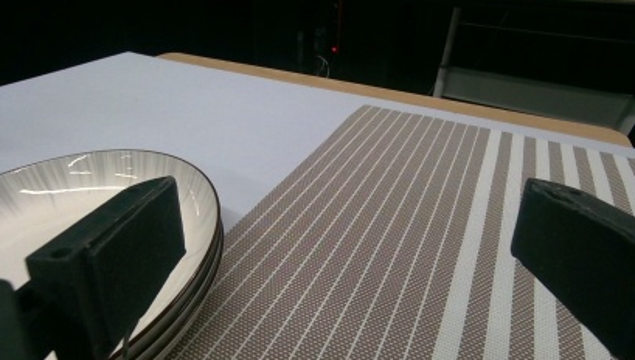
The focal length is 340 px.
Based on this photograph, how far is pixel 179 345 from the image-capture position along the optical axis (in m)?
0.174

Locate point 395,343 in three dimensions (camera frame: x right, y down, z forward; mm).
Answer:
(40, 84, 172)

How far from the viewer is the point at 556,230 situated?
0.244ft

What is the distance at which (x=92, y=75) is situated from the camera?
0.520 meters

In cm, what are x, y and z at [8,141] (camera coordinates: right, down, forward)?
(-32.0, -3.9, 34.8)

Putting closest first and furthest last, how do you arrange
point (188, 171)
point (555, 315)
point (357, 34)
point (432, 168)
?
1. point (555, 315)
2. point (188, 171)
3. point (432, 168)
4. point (357, 34)

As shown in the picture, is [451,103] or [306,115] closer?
[306,115]

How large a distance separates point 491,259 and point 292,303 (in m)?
0.131

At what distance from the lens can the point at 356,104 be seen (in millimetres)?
429

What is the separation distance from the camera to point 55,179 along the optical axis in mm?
235

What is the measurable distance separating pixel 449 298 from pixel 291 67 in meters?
1.685

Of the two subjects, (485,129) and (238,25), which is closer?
(485,129)

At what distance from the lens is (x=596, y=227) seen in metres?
0.065

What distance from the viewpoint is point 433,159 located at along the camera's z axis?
319 millimetres

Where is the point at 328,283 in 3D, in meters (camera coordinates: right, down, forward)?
(0.007, 0.063, 0.205)

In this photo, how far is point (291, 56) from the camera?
67.02 inches

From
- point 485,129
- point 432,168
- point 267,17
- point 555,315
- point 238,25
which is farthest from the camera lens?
point 267,17

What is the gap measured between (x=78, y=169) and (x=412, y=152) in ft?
0.913

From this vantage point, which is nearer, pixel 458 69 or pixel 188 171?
pixel 188 171

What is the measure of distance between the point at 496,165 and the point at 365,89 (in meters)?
0.269

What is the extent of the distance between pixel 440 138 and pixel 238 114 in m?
0.235

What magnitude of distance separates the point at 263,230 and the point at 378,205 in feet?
0.297

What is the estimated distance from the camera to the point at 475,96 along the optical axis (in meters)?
1.531
